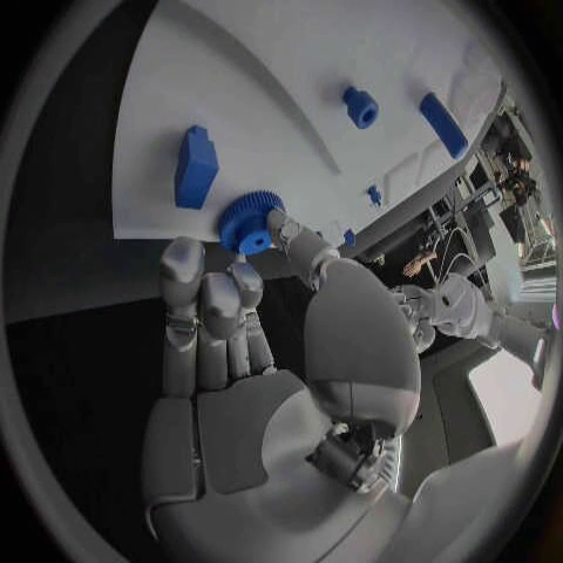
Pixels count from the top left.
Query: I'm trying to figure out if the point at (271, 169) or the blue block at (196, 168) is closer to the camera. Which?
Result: The blue block at (196, 168) is in front.
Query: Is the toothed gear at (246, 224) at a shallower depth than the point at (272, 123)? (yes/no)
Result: No
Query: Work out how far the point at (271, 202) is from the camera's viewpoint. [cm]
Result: Around 11.2 centimetres.
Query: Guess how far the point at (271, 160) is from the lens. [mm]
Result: That's 89 millimetres.
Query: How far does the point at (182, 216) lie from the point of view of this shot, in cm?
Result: I'd estimate 9.5 centimetres.
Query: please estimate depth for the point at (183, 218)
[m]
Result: Roughly 0.098 metres.
